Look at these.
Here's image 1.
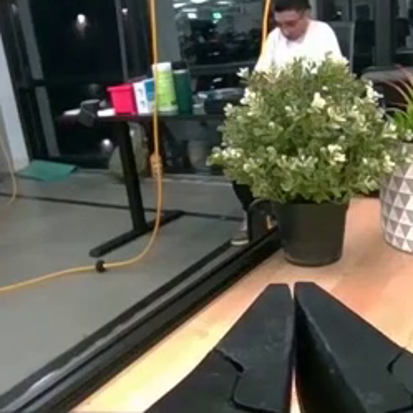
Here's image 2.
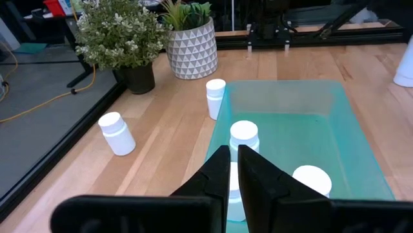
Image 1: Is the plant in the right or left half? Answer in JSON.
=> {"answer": "right"}
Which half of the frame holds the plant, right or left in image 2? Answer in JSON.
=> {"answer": "left"}
